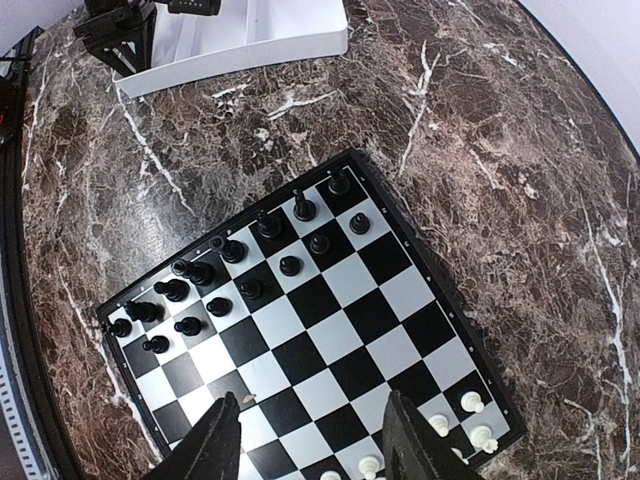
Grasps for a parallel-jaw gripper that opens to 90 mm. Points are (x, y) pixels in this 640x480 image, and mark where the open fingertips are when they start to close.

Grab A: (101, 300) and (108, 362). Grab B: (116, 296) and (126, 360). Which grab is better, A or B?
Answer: B

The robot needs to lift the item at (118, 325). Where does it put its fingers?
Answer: [[108, 323], [135, 332]]

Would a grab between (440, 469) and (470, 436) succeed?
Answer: No

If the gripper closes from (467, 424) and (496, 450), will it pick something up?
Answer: Yes

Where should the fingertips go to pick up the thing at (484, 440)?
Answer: [[465, 454], [496, 422]]

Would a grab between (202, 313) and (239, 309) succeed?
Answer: Yes

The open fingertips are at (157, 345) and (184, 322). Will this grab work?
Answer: No

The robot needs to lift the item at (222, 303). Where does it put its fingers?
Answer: [[203, 309], [238, 304]]

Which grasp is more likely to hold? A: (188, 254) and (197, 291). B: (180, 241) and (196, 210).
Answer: A

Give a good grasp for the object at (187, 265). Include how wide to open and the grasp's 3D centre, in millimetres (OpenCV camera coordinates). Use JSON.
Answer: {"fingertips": [[193, 255], [196, 288]], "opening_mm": 26, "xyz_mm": [-90, 24, 256]}

